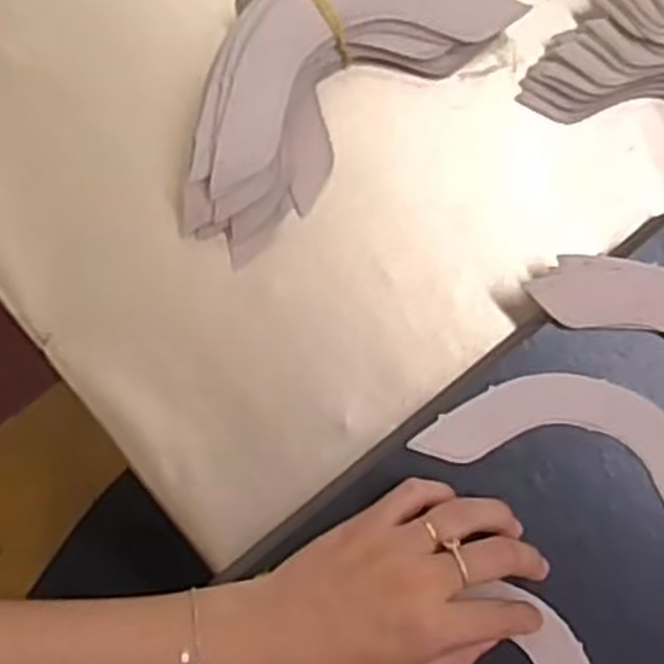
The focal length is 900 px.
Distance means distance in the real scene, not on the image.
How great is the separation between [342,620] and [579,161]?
255 millimetres

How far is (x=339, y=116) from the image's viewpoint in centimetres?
45.3

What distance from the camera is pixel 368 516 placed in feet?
1.32

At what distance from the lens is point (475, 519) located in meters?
0.39

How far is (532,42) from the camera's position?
18.12 inches

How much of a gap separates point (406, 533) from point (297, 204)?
16.6cm

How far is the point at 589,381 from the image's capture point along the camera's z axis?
426 millimetres

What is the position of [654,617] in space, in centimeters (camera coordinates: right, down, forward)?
(16.3, 14.4, 42.4)

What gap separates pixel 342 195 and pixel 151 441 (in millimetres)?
149

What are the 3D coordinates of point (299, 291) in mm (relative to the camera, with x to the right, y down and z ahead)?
(-14, -17, 449)

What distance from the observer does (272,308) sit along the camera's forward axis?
448mm

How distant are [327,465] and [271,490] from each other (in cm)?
3.0

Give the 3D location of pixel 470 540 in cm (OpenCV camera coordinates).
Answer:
(6.2, 9.3, 38.7)

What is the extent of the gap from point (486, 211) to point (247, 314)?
5.04 inches

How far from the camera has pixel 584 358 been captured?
16.83 inches

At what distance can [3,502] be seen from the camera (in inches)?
45.35

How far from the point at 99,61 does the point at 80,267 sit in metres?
0.09

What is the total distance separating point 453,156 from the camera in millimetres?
457
